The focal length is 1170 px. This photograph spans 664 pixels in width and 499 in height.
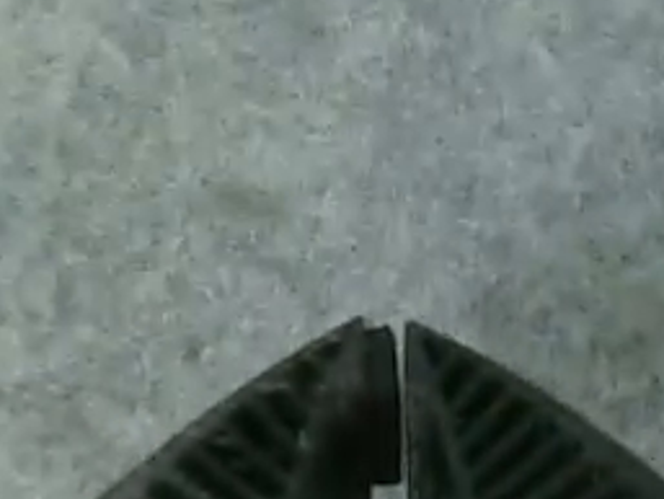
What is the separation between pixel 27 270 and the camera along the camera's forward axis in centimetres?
15.7

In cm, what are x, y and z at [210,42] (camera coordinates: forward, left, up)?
(15.8, 1.6, 2.8)

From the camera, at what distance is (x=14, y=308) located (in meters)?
0.16

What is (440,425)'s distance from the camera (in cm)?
11.5

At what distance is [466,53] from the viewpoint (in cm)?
15.8

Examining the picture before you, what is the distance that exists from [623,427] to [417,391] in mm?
50

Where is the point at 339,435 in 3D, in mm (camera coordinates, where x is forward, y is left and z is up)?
(117, -1, -18)

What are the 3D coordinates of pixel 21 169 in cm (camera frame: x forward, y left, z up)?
(15.7, 4.0, 1.1)

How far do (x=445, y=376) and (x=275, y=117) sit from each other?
51 millimetres

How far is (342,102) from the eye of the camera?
0.16m

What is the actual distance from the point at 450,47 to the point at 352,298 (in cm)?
3.7

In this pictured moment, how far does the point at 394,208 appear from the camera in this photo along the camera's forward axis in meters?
0.16

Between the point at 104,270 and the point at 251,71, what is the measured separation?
0.03m

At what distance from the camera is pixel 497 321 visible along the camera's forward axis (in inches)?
6.23

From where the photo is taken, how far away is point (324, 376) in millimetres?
123

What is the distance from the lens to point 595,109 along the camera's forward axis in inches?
6.23
